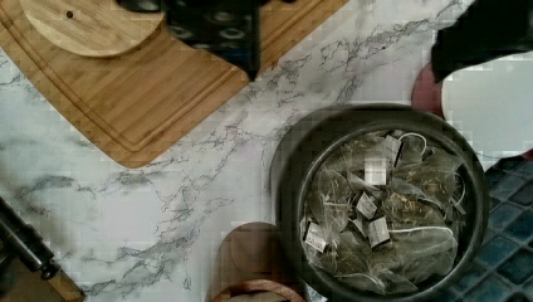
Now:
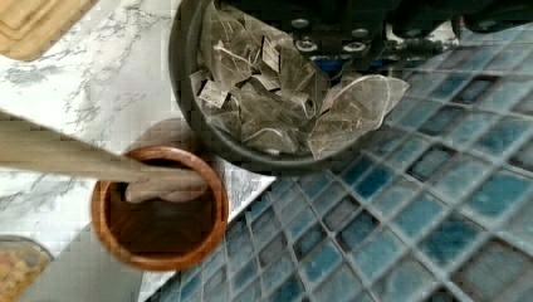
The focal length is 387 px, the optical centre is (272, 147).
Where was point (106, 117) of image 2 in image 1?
[197, 218]
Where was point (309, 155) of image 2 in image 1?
[399, 295]
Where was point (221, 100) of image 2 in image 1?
[323, 244]
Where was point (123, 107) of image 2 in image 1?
[213, 210]
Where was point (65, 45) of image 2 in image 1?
[171, 155]
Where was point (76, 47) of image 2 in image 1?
[180, 156]
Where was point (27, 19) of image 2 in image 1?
[145, 135]
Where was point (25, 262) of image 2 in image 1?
out of view
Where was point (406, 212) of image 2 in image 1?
out of view
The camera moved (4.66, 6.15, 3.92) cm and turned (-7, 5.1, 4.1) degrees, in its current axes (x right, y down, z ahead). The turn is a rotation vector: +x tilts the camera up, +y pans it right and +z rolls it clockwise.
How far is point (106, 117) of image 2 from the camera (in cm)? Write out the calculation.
In image 1: (197, 218)
Lens distortion: small
Corrected for the turn = (197, 218) rotated by (7, -5.1, -4.1) degrees = (166, 177)
Disparity in x = 166 - 106 = 60 px
Pixels from centre = 166 - 272 = -106 px
Depth = (focal length * move right - pixels from centre * move ahead) / disparity = (387 * 4.66 - (-106) * 3.92) / 60 = (1803.42 - (-415.52)) / 60 = 2218.94 / 60 = 37.0 cm
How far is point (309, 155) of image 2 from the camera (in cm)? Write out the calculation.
In image 1: (399, 295)
Lens distortion: small
Corrected for the turn = (399, 295) rotated by (7, -5.1, -4.1) degrees = (366, 232)
Disparity in y = 232 - 155 = 77 px
Pixels from centre = 232 - 147 = 85 px
Depth = (focal length * move down - pixels from centre * move ahead) / disparity = (387 * 6.15 - 85 * 3.92) / 77 = (2380.05 - 333.2) / 77 = 2046.85 / 77 = 26.6 cm
